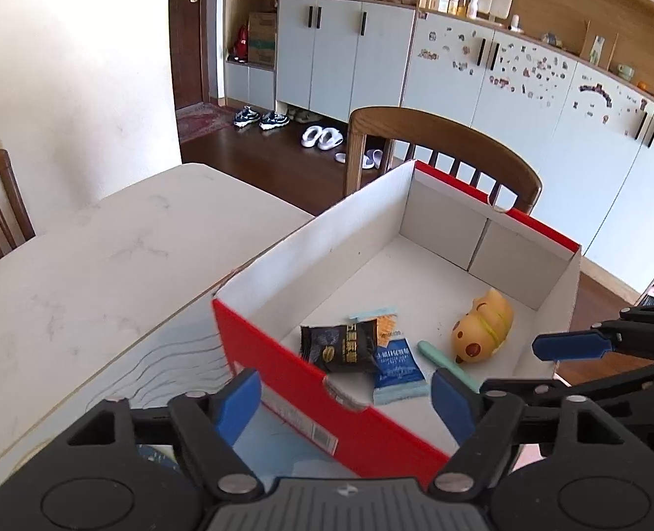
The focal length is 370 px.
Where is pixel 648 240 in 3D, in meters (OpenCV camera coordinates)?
(1.508, -0.146, 1.251)

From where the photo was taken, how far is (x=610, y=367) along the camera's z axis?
117.6 cm

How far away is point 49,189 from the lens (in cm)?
89.3

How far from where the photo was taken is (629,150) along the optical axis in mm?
1154

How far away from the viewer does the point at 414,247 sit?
44.3 centimetres

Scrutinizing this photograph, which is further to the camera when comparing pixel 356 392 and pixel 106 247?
pixel 106 247

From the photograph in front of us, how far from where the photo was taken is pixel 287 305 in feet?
1.02

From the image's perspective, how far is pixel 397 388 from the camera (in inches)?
11.56

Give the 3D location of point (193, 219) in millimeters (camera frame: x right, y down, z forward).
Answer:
(-175, -61, 463)

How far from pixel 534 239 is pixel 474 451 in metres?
0.33

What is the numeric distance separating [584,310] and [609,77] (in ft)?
3.49

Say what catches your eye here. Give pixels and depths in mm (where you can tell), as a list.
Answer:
- black snack packet [338, 348]: 294 mm
- blue biscuit packet [397, 365]: 304 mm
- yellow rubber toy [481, 331]: 303 mm
- white-lined red cardboard box [301, 377]: 208 mm
- mint-green stick [442, 360]

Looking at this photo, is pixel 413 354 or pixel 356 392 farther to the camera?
pixel 413 354

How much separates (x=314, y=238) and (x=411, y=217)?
174mm

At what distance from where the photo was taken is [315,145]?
7.591 ft

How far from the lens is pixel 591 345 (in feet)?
0.58

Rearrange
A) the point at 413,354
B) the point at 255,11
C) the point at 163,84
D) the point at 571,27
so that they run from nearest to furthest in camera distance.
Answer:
the point at 413,354
the point at 163,84
the point at 571,27
the point at 255,11

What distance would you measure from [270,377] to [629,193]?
5.796 feet
